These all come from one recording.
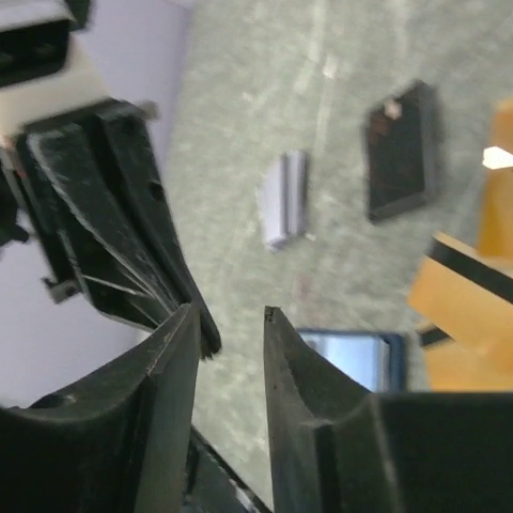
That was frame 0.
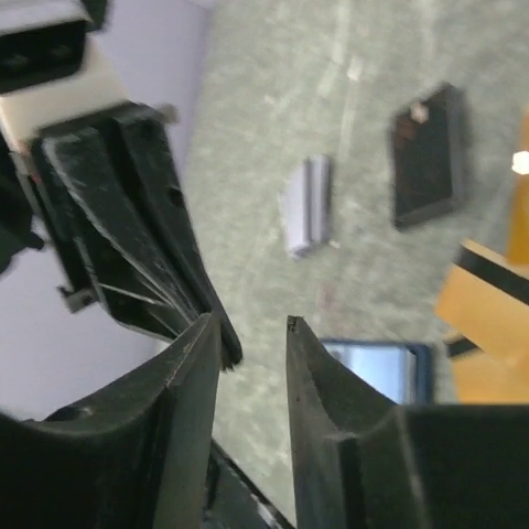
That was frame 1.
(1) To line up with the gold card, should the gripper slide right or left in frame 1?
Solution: right
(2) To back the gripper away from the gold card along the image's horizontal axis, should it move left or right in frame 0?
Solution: left
